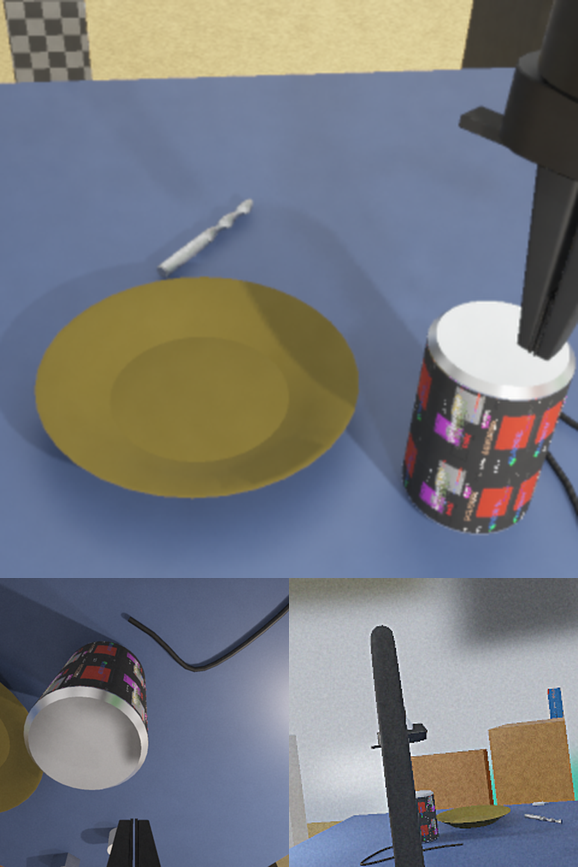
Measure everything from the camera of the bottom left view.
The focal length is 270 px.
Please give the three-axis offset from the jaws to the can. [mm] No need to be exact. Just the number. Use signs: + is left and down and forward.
23, -50, 29
